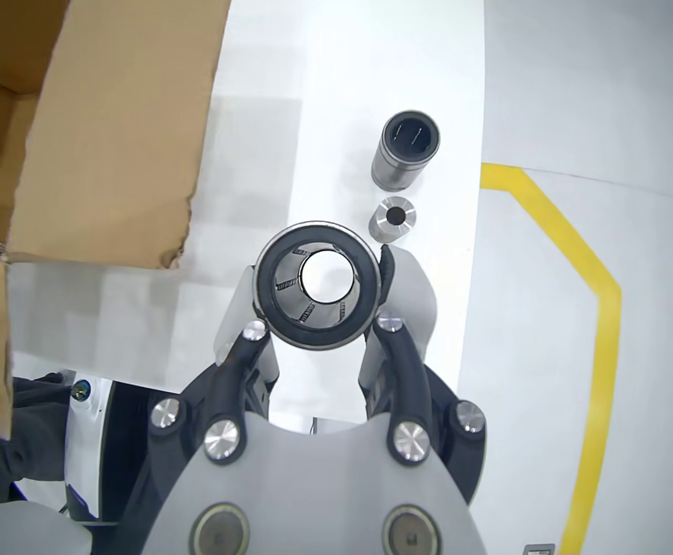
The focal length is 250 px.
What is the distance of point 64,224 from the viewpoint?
13.7cm

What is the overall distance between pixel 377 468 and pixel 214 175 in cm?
33.1

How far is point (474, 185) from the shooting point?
27.8 centimetres

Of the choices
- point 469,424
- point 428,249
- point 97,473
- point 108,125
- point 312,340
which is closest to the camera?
point 469,424

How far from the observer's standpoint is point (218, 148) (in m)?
0.305

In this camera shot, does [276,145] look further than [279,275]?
Yes

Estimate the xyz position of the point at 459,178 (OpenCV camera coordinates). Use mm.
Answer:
(154, -102, 281)

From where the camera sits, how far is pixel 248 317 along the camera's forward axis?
3.82 inches

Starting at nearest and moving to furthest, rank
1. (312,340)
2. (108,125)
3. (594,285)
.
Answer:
(312,340) → (108,125) → (594,285)

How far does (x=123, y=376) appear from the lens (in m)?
0.293

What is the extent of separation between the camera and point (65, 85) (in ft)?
0.463

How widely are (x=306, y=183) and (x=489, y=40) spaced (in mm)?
1253

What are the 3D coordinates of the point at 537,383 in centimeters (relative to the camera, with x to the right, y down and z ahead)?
(73.3, 40.5, 80.2)

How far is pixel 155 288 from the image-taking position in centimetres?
29.8

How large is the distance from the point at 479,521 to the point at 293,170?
1244mm

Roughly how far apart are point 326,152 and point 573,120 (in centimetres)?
119.7

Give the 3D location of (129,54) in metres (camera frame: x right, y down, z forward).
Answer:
(-0.119, -0.129, 0.139)

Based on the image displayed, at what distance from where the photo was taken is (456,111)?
0.284 metres

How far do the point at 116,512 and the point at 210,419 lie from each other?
0.805m

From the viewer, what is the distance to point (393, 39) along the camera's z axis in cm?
29.3

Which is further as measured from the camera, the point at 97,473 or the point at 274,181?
the point at 97,473

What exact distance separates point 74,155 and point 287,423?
0.301m

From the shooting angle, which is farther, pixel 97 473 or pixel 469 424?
pixel 97 473
